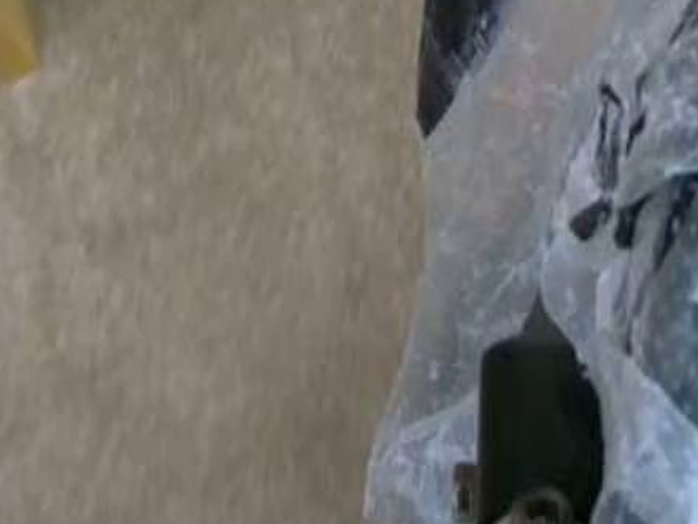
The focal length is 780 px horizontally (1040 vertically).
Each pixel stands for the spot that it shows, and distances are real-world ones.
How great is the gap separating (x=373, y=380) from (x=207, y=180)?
0.138 m

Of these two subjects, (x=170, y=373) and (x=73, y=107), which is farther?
(x=73, y=107)

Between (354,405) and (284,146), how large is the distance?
0.416 feet

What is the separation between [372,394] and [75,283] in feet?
0.596

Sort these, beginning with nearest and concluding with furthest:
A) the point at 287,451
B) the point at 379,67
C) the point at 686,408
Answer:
the point at 686,408, the point at 287,451, the point at 379,67

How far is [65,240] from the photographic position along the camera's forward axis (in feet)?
1.618

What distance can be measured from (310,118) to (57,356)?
0.174 m

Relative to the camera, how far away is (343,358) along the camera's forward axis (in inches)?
17.18

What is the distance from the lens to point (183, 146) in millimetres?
493

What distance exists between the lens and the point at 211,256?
0.470 meters

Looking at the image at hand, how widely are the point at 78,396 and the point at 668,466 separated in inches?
16.65

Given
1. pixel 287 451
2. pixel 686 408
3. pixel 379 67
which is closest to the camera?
pixel 686 408

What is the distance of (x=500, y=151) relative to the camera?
6.70 inches

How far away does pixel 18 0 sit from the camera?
530mm

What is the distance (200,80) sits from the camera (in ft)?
1.645

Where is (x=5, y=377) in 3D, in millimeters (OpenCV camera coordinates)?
(-189, 50, 479)

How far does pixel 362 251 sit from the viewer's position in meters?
0.451

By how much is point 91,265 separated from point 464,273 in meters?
0.358

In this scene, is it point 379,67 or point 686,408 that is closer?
point 686,408

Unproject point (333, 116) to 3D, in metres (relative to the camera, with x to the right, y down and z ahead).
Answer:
(-0.006, -0.064, 0.477)

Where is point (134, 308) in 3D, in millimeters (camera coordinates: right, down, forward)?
(-118, 21, 473)

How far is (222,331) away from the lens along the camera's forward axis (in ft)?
1.498
